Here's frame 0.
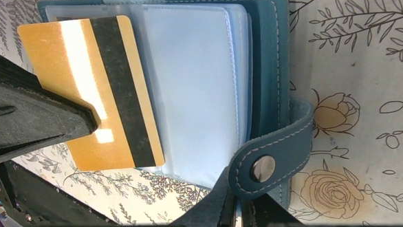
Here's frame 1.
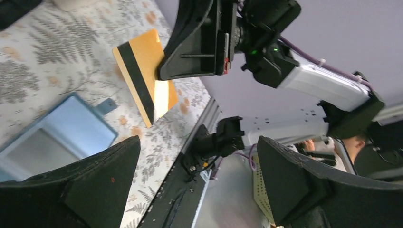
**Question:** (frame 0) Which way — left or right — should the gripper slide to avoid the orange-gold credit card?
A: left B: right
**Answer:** B

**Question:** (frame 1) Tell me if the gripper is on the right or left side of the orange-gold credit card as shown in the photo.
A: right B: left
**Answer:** A

